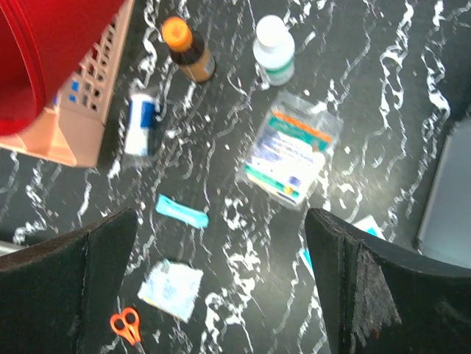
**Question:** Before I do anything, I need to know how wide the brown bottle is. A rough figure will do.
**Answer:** 4 cm

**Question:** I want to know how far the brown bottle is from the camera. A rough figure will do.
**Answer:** 33 cm

